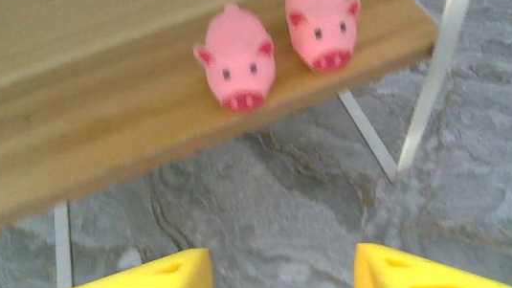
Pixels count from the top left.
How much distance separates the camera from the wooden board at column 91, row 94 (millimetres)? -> 187
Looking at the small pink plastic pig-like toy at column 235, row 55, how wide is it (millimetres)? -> 39
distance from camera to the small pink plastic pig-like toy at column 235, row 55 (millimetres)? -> 153
